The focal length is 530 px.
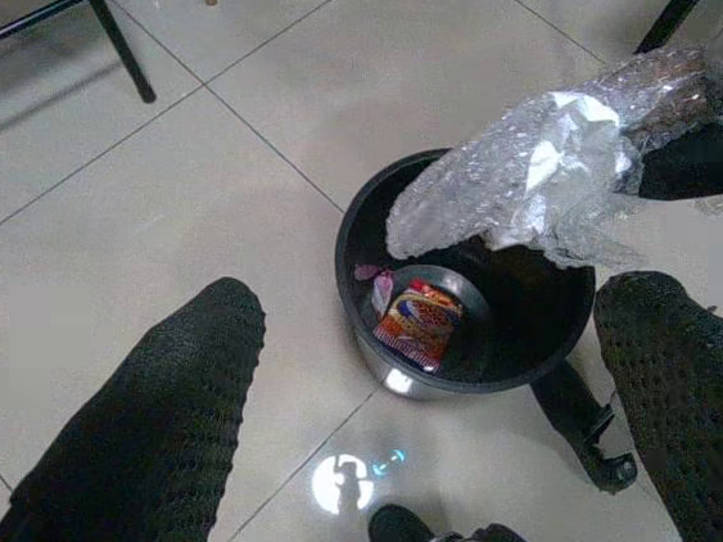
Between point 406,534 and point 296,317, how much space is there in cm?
29.8

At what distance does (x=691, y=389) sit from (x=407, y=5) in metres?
0.97

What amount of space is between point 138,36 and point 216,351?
3.103 ft

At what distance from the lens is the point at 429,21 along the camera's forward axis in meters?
0.90

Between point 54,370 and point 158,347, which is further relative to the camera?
point 54,370

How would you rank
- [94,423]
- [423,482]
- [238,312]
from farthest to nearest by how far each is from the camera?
[423,482], [238,312], [94,423]

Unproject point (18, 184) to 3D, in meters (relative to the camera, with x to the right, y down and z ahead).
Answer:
(-0.493, -0.125, 0.773)

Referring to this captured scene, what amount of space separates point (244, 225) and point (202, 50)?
1.065 ft

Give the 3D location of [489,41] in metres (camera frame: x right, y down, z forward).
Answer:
(0.220, -0.393, 0.884)

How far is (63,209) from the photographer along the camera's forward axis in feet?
2.50

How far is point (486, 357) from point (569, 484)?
0.18 meters

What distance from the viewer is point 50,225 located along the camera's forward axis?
2.474 ft

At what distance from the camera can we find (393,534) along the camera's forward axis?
60.7 centimetres

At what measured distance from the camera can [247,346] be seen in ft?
0.30

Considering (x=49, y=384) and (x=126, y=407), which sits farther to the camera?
(x=49, y=384)

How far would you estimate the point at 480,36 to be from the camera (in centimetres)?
88.8

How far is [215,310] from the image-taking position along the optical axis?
8.4cm

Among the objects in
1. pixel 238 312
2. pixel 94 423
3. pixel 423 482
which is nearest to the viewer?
pixel 94 423

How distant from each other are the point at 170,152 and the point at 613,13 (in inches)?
31.50

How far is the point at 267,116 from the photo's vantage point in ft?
2.71

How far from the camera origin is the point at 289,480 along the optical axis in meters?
0.65

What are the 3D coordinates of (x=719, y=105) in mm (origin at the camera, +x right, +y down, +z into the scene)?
(134, -62, 190)

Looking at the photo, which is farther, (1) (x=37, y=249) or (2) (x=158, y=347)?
(1) (x=37, y=249)
